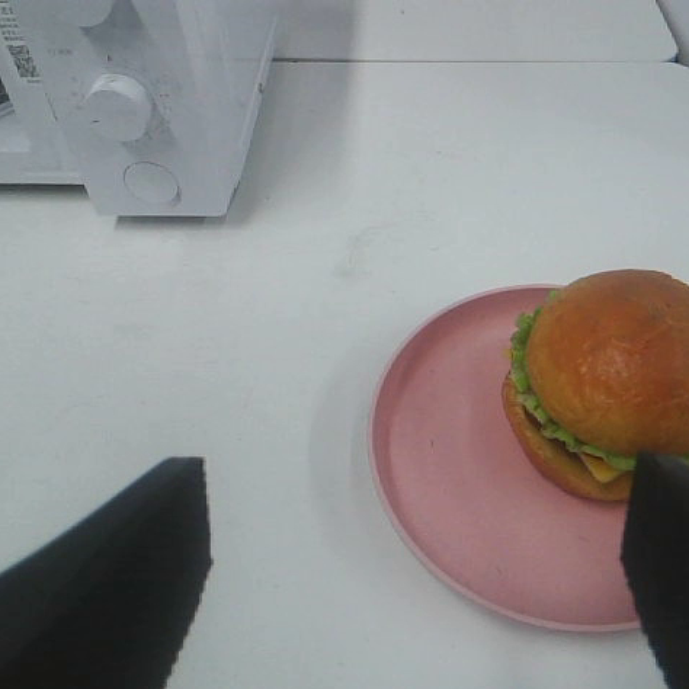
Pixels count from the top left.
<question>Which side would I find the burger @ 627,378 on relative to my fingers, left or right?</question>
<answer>Looks like right.</answer>
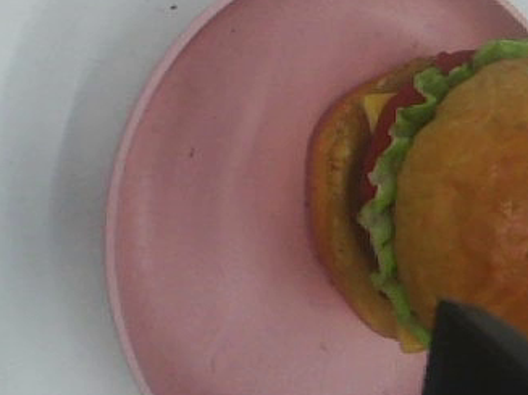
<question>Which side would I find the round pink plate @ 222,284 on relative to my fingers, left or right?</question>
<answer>Looks like right.</answer>
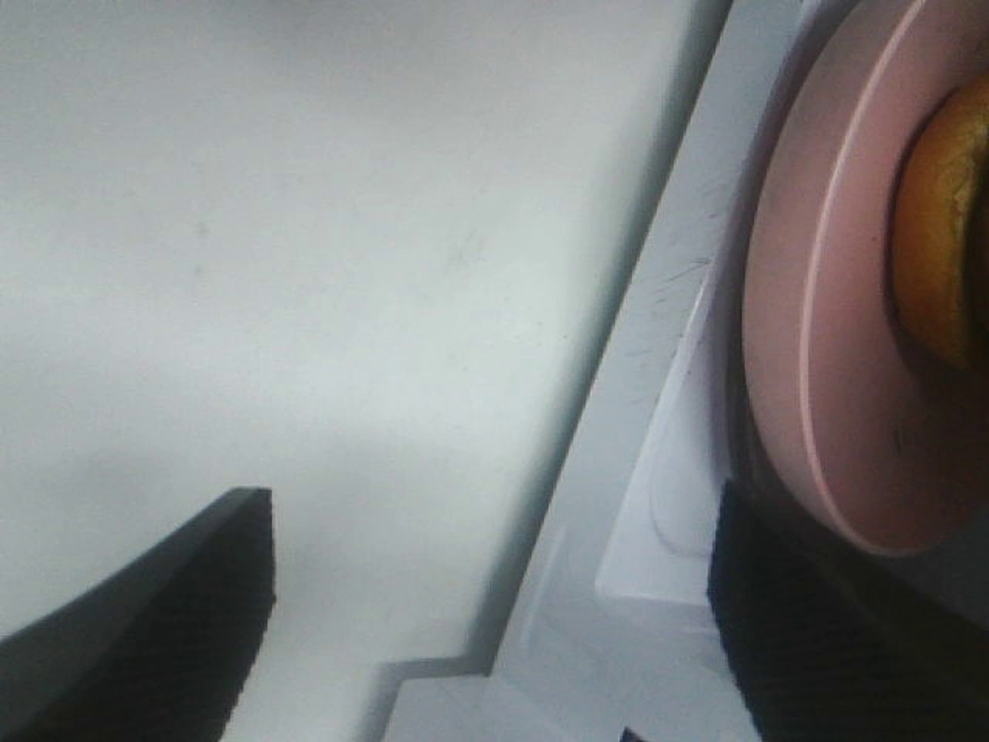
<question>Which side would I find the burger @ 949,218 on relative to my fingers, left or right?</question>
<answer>Looks like right.</answer>
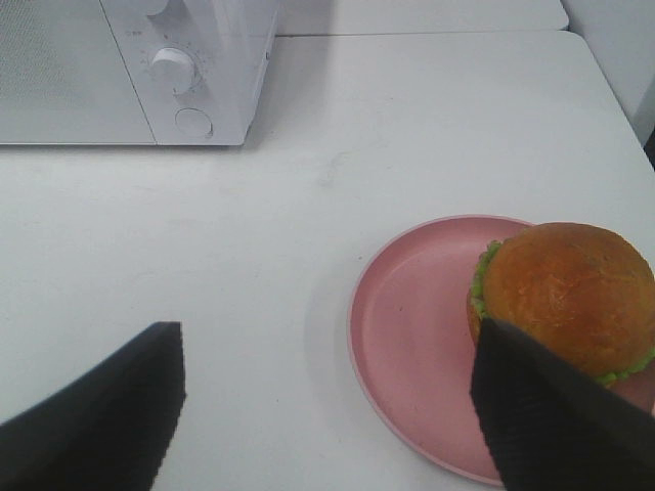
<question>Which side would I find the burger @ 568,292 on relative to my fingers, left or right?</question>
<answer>Looks like right.</answer>
